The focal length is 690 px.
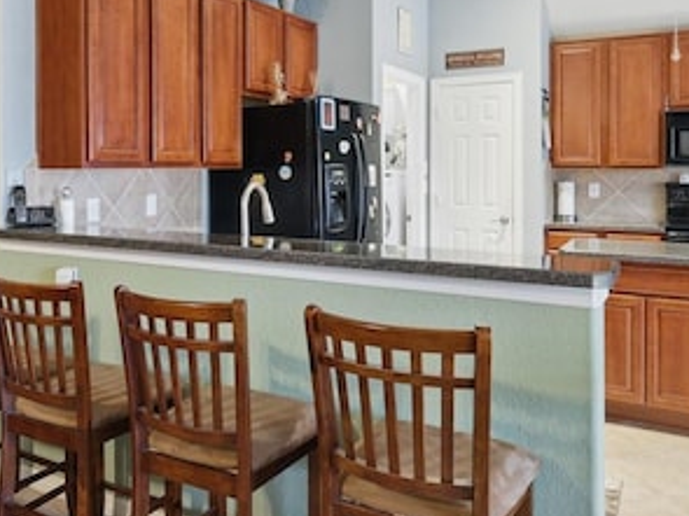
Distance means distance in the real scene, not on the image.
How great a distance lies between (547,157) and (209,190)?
3269mm

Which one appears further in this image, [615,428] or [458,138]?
[458,138]

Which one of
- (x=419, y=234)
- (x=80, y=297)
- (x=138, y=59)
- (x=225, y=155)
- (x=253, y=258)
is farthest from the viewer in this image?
(x=419, y=234)

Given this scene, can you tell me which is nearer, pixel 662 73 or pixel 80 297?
pixel 80 297

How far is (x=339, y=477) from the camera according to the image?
5.86 feet

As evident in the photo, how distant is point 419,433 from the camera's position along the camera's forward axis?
1.63 m

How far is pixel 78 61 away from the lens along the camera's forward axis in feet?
9.16

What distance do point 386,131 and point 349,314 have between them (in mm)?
3051

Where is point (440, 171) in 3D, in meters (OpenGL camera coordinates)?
(0.76, 0.73, -5.73)

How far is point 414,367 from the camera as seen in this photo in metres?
1.57

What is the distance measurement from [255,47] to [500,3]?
2.40 metres

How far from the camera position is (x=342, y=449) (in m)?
1.77

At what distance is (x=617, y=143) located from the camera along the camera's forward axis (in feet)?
19.8

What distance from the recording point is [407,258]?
212 centimetres

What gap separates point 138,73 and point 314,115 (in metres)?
1.00

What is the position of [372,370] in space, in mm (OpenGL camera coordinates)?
(53, -239, -1588)

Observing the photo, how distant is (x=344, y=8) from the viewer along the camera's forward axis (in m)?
4.47

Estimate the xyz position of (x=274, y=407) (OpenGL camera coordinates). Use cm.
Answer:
(-22, -44, -217)

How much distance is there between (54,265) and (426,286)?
162 cm

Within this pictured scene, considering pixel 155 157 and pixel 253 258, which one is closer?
pixel 253 258

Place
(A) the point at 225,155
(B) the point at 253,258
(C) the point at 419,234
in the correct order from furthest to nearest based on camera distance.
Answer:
(C) the point at 419,234 > (A) the point at 225,155 > (B) the point at 253,258

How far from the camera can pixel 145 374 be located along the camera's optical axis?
1957 mm

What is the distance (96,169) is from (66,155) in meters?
0.26
